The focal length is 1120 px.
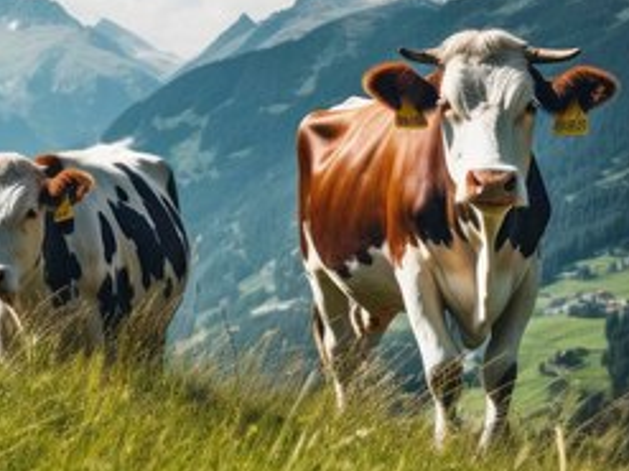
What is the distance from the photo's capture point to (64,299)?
9.38 metres

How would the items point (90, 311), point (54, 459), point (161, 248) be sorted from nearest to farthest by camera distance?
point (54, 459)
point (90, 311)
point (161, 248)

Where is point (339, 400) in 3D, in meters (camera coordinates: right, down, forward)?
(0.15, 1.04, 7.24)

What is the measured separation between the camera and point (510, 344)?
26.0ft

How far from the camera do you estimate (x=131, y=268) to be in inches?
411

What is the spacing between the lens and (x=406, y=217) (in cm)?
816

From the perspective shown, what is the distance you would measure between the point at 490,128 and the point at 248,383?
7.55 feet

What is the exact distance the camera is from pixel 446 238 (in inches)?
309

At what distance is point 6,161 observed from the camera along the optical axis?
9212mm

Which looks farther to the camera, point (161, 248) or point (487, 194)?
point (161, 248)

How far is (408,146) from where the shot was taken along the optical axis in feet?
27.9

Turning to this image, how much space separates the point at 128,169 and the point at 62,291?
9.95 feet

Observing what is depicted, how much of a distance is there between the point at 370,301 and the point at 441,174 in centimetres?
214

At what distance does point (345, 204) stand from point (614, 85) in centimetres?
242

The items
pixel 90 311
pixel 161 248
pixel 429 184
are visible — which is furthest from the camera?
pixel 161 248

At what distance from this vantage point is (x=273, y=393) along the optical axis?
25.9ft

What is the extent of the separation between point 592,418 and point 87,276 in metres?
4.93

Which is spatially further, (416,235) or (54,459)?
(416,235)

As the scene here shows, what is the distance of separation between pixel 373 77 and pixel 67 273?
3.20 metres

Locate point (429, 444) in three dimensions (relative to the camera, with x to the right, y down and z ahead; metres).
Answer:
(0.61, 1.14, 6.40)

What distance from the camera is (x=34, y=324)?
898 cm

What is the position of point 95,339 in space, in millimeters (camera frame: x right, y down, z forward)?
(-1885, 908, 9565)

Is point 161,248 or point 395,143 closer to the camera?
point 395,143
